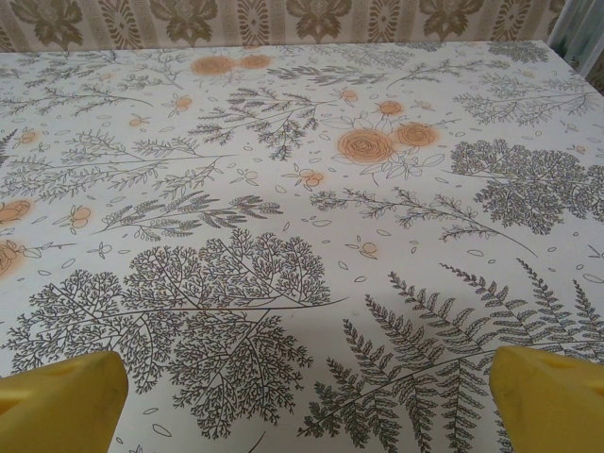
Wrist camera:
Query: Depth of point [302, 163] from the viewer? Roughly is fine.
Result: 26 centimetres
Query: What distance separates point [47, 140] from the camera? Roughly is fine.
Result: 28 centimetres
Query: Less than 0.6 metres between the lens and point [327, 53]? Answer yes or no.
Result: Yes
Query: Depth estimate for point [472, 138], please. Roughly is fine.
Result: 28 centimetres
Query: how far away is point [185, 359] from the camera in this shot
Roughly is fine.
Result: 17 centimetres
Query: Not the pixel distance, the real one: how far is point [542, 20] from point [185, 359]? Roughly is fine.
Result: 49 centimetres
